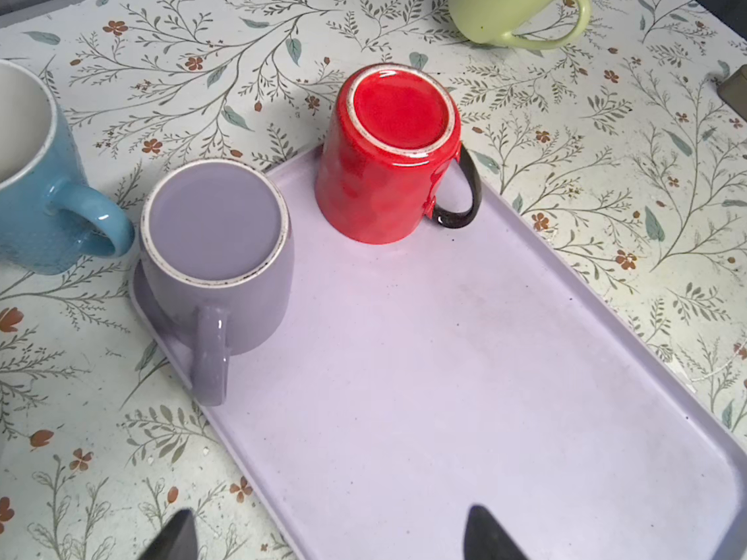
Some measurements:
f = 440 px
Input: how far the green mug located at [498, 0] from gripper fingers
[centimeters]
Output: 41.7
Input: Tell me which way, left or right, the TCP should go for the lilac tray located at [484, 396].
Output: right
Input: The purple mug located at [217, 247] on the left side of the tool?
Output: yep
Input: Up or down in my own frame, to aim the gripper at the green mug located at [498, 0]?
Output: up
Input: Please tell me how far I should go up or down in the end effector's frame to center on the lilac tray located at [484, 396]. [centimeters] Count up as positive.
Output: -11.3
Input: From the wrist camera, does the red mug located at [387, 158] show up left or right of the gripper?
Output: right
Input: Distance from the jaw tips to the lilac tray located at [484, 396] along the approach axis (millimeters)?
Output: 173
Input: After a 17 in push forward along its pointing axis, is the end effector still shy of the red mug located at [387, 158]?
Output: nope
